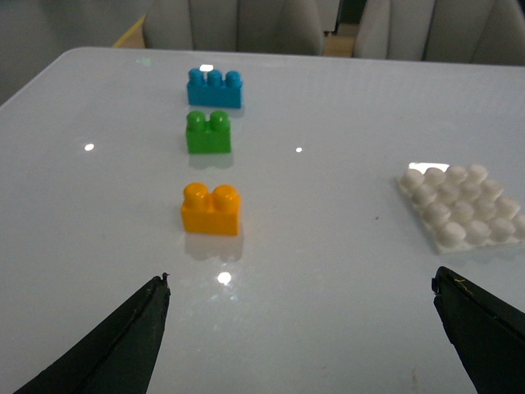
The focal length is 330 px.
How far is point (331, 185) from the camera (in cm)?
45.9
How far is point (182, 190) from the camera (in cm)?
43.9
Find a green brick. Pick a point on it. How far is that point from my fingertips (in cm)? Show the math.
Where the fingertips would meet: pixel (291, 271), depth ≈ 10.2 cm
Green brick: pixel (207, 135), depth ≈ 47.0 cm
Forward = object depth − fingertip depth = 47.0 − 10.2 = 36.8 cm
Right of the fingertips ≈ -8.8 cm
Down from the fingertips ≈ -11.6 cm
Total distance = √(forward² + right² + down²) = √(36.8² + (-8.8)² + (-11.6)²) = 39.6 cm
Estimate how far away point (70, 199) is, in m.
0.421
